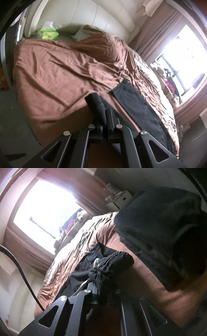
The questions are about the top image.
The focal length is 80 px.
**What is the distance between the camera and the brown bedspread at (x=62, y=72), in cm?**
about 25.9 centimetres

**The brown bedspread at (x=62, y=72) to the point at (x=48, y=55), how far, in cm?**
about 11.6 centimetres

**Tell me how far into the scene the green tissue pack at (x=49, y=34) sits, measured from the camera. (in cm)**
about 28.6 centimetres

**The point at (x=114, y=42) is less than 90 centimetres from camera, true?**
yep

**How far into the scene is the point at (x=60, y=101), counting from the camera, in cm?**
about 18.9 centimetres

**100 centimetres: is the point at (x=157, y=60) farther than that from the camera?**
yep

